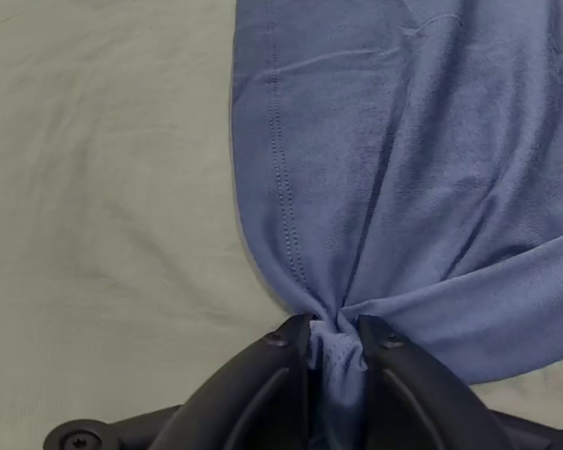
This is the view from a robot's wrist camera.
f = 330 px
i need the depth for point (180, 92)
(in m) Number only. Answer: 0.150
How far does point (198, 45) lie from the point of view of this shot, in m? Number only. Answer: 0.159
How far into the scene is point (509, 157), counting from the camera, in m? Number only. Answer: 0.145
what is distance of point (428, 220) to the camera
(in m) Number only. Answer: 0.145
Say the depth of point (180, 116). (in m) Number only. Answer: 0.146
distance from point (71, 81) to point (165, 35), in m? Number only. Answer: 0.067
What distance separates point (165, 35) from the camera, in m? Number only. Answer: 0.166
